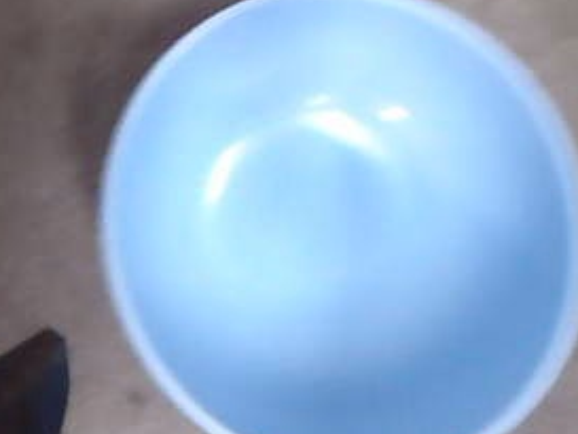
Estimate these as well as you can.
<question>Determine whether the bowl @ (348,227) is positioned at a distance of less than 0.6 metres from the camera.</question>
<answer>Yes.</answer>
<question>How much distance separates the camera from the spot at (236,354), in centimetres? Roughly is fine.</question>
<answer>29 centimetres from the camera.</answer>
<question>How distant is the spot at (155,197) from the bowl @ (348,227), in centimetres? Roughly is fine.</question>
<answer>Roughly 7 centimetres in a straight line.</answer>
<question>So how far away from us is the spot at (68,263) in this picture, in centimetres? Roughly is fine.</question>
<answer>Somewhere near 30 centimetres.</answer>
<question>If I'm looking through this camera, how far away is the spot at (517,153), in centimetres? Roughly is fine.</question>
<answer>The spot at (517,153) sits about 29 centimetres away.</answer>
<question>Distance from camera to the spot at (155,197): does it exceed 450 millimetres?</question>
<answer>No.</answer>
